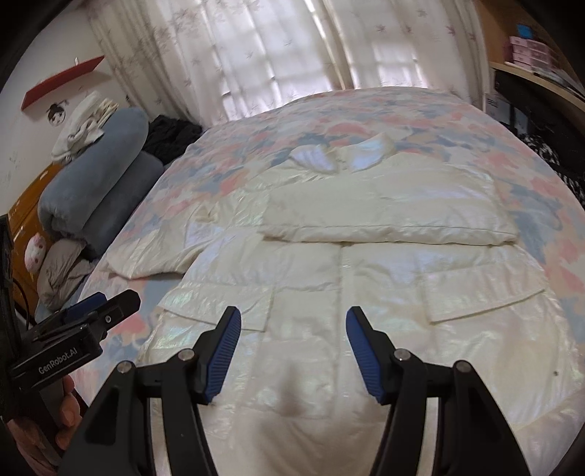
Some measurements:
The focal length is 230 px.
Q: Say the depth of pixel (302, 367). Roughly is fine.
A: 20 cm.
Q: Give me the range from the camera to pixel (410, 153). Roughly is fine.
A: 39 cm.
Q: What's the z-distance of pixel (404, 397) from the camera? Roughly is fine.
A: 5 cm.
